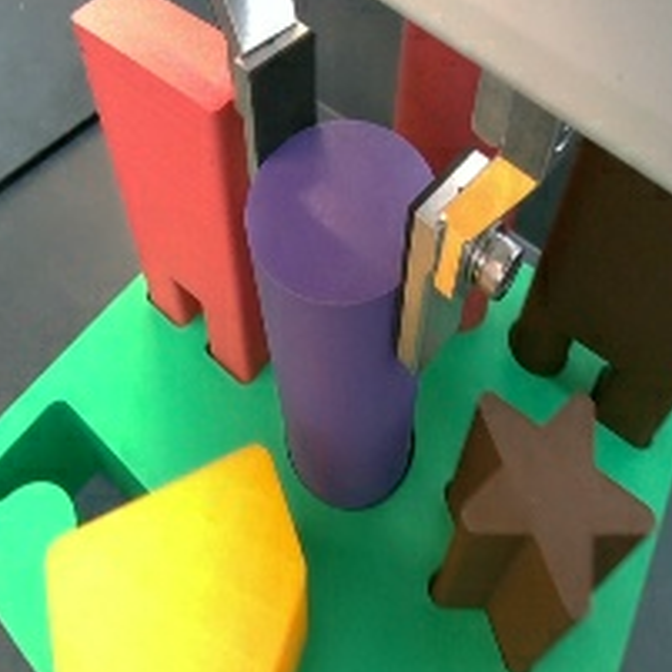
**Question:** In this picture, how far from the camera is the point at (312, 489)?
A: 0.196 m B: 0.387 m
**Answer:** A: 0.196 m

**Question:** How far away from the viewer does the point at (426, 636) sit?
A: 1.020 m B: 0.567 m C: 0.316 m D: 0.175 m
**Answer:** D: 0.175 m

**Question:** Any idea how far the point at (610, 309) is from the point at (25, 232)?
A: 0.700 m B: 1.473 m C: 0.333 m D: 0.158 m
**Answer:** C: 0.333 m

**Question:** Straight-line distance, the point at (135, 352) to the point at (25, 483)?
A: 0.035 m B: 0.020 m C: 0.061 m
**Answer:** C: 0.061 m

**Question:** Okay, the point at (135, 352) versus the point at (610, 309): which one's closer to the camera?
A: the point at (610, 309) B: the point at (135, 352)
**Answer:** A: the point at (610, 309)

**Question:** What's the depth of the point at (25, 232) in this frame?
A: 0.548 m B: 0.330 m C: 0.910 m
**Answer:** B: 0.330 m

